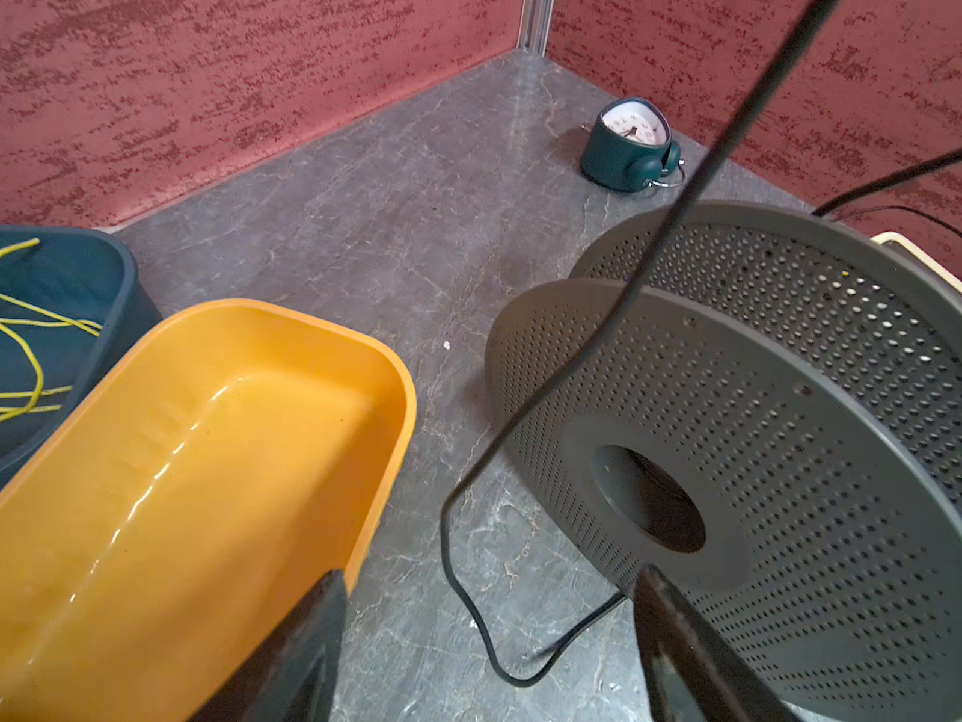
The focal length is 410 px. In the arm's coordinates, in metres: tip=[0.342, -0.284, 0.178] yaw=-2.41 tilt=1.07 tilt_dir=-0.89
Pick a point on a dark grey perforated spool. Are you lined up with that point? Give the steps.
Dark grey perforated spool: at (789, 272)
Where the gripper would land if lowered straight down: (457, 632)
Error right in the picture ≈ 0.109 m
Error up in the picture ≈ 0.096 m
Picture right, in the arm's axes = (cos(yaw), sin(yaw)) = (cos(-2.41), sin(-2.41)) = (-0.744, -0.668)
Picture up, in the arm's axes = (-sin(yaw), cos(yaw)) = (0.668, -0.744)
Move = error right · picture right + error up · picture up = 0.109 · (-0.744, -0.668) + 0.096 · (0.668, -0.744) = (-0.017, -0.144) m
New position = tip + move = (0.342, -0.284) + (-0.017, -0.144) = (0.325, -0.428) m
Distance to move = √((-0.017)² + (-0.144)²) = 0.145 m
Lined up (within 0.02 m)? 0.145 ≥ 0.02, so no
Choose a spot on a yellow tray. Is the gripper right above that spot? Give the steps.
Yellow tray: at (207, 487)
Where the gripper would land if lowered straight down: (457, 632)
Error right in the picture ≈ -0.158 m
Error up in the picture ≈ 0.071 m
Picture right, in the arm's axes = (cos(yaw), sin(yaw)) = (cos(-2.41), sin(-2.41)) = (-0.744, -0.668)
Picture up, in the arm's axes = (-sin(yaw), cos(yaw)) = (0.668, -0.744)
Move = error right · picture right + error up · picture up = -0.158 · (-0.744, -0.668) + 0.071 · (0.668, -0.744) = (0.165, 0.053) m
New position = tip + move = (0.342, -0.284) + (0.165, 0.053) = (0.507, -0.231) m
Distance to move = √(0.165² + 0.053²) = 0.173 m
Lined up (within 0.02 m)? 0.173 ≥ 0.02, so no
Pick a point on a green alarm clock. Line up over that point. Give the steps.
Green alarm clock: at (632, 154)
Where the gripper would land if lowered straight down: (457, 632)
Error right in the picture ≈ 0.164 m
Error up in the picture ≈ 0.388 m
Picture right, in the arm's axes = (cos(yaw), sin(yaw)) = (cos(-2.41), sin(-2.41)) = (-0.744, -0.668)
Picture up, in the arm's axes = (-sin(yaw), cos(yaw)) = (0.668, -0.744)
Move = error right · picture right + error up · picture up = 0.164 · (-0.744, -0.668) + 0.388 · (0.668, -0.744) = (0.137, -0.398) m
New position = tip + move = (0.342, -0.284) + (0.137, -0.398) = (0.479, -0.682) m
Distance to move = √(0.137² + (-0.398)²) = 0.421 m
Lined up before the move (within 0.02 m)? 0.421 ≥ 0.02, so no
